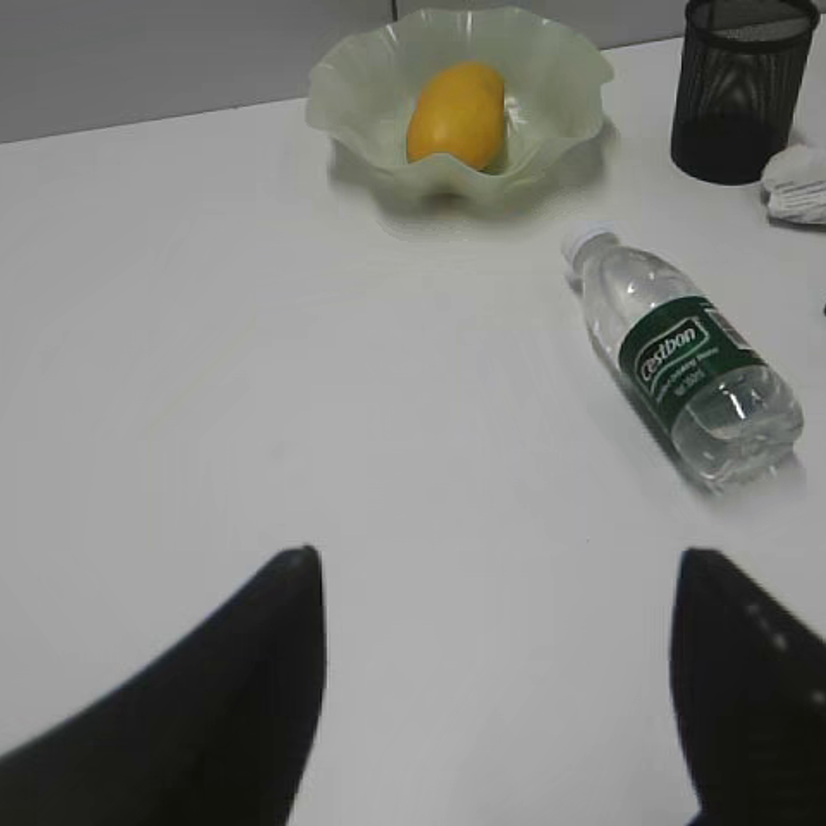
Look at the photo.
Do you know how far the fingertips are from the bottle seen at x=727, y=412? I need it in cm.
29.7
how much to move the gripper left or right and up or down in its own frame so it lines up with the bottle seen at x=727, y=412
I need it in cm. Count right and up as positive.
11.2, -8.1
